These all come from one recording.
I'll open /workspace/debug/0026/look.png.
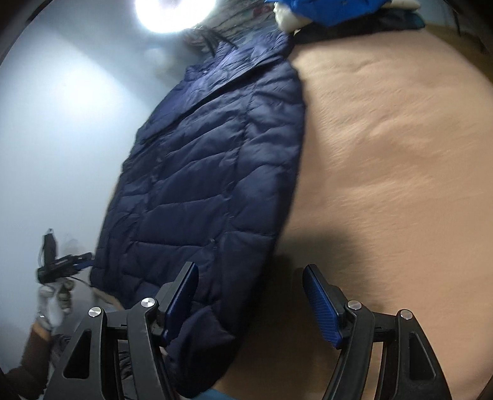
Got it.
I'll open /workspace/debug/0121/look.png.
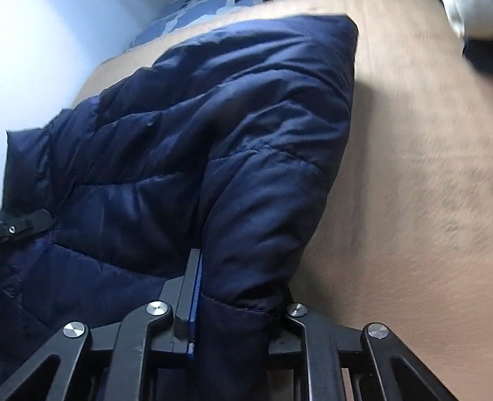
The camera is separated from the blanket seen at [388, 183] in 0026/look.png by 123 mm.
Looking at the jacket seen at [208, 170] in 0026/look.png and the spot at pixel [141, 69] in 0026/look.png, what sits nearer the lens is the jacket seen at [208, 170] in 0026/look.png.
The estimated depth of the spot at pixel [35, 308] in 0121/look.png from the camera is 160 mm.
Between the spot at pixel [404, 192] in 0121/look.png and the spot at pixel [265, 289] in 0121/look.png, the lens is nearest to the spot at pixel [265, 289] in 0121/look.png.
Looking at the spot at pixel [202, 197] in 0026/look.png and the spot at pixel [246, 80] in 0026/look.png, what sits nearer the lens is the spot at pixel [202, 197] in 0026/look.png.
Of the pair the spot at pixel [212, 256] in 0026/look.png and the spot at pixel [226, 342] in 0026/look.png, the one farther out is the spot at pixel [212, 256] in 0026/look.png.
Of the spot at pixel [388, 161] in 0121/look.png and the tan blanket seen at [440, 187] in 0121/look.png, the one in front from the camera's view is the tan blanket seen at [440, 187] in 0121/look.png.
